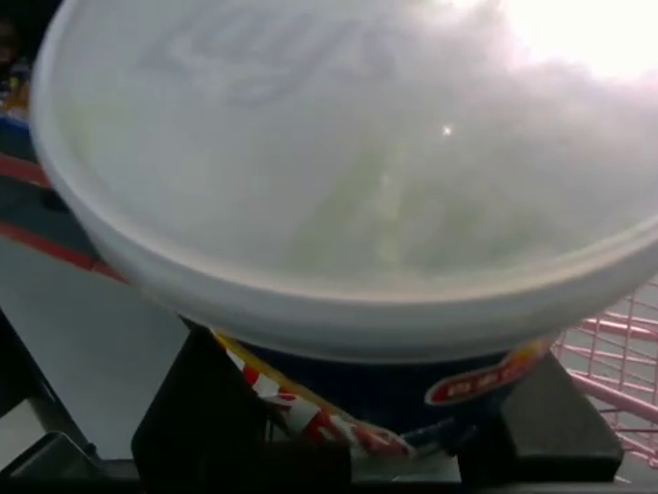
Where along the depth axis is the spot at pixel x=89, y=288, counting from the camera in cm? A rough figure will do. about 116 cm
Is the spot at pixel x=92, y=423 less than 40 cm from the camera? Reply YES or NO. NO
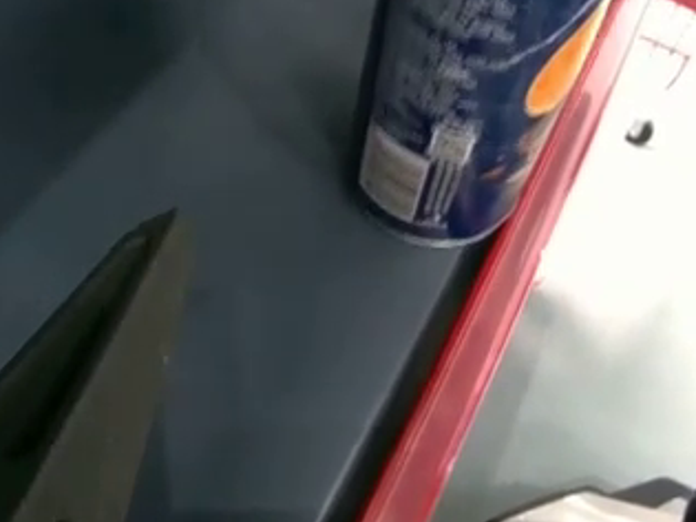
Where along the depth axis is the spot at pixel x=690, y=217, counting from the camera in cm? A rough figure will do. about 147 cm
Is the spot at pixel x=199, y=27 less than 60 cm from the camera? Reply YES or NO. YES
